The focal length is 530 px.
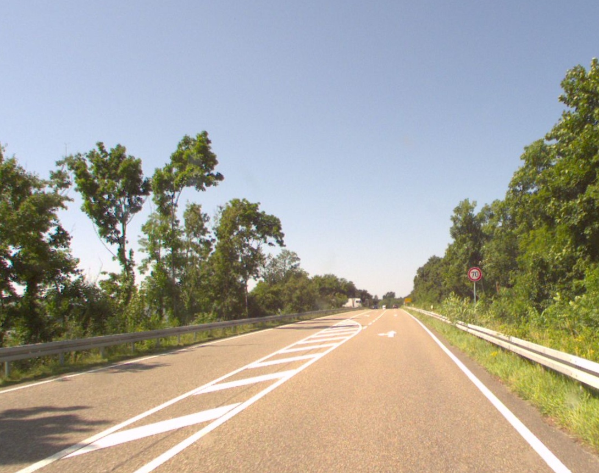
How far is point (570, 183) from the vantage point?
21658mm

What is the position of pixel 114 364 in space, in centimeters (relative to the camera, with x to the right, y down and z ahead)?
(-505, 360, 1563)

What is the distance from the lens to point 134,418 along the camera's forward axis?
7608 millimetres

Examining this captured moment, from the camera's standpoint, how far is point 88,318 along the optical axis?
2617 centimetres

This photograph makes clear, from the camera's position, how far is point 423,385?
9.29m

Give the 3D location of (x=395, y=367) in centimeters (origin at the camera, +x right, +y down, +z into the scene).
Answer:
(230, 306, 1216)

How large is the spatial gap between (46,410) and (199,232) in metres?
38.8

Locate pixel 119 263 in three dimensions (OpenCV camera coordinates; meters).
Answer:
(-11.02, 1.86, 36.14)

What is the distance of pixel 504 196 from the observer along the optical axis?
41917mm

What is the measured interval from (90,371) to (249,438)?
9127 millimetres

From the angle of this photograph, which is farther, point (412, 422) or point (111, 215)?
point (111, 215)

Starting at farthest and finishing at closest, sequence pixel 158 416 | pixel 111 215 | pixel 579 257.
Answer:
pixel 111 215 > pixel 579 257 > pixel 158 416

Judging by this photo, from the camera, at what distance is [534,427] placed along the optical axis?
584cm

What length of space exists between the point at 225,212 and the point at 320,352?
30929 mm

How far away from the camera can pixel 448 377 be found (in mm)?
10310

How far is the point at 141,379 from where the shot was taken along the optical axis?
39.5ft

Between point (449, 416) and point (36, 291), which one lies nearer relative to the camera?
point (449, 416)

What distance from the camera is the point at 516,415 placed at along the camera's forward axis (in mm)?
6533

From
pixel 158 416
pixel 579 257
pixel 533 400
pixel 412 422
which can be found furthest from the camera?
pixel 579 257

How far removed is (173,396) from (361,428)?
4184mm

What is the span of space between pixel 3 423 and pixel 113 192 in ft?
98.9

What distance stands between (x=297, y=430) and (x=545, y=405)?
129 inches

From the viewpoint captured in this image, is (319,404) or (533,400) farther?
(319,404)
